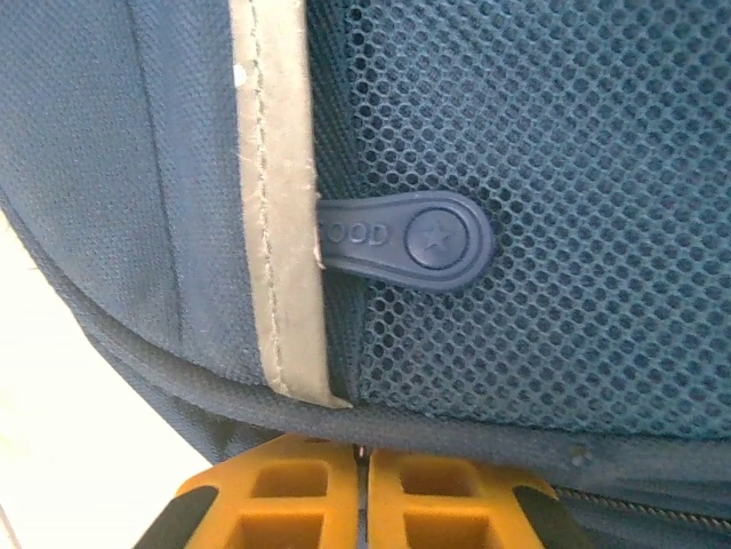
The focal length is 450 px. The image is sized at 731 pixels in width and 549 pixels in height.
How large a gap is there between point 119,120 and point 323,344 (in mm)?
53

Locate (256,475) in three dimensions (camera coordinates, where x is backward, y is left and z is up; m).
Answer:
(-0.067, 0.017, -0.031)

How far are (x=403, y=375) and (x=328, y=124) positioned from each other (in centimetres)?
3.7

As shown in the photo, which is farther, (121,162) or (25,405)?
(25,405)

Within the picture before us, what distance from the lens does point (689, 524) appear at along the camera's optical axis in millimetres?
68

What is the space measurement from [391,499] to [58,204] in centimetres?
7.4

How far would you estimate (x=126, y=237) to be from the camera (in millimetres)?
77

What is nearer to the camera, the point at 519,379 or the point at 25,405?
the point at 519,379

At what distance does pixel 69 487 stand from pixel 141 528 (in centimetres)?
4.5

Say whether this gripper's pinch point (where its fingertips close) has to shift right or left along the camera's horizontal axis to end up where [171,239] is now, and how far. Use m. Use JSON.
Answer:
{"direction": "left", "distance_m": 0.035}

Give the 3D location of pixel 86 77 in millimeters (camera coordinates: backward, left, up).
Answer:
(-75, 48, 33)

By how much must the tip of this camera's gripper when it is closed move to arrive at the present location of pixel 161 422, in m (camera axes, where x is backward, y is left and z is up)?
(-0.092, 0.087, -0.027)

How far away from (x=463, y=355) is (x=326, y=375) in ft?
0.065

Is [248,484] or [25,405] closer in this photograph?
[248,484]

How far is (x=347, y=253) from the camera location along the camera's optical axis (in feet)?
0.200

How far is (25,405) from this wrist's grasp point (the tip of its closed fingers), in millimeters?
209

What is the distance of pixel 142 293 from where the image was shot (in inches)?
3.04

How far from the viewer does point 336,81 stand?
0.060 m

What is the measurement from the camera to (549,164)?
0.185 ft

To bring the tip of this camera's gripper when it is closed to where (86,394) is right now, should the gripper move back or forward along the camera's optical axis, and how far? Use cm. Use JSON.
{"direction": "forward", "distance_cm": 10.8}

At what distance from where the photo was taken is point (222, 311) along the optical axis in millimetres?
70

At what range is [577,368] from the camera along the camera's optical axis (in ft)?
0.198

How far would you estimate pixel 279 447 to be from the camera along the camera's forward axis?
0.075m

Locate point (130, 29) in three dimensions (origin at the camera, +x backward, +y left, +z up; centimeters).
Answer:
(-7.2, 3.9, 4.0)

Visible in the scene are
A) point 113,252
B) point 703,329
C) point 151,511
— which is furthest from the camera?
point 151,511

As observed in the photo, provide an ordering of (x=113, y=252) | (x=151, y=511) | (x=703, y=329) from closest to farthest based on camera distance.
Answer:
(x=703, y=329), (x=113, y=252), (x=151, y=511)
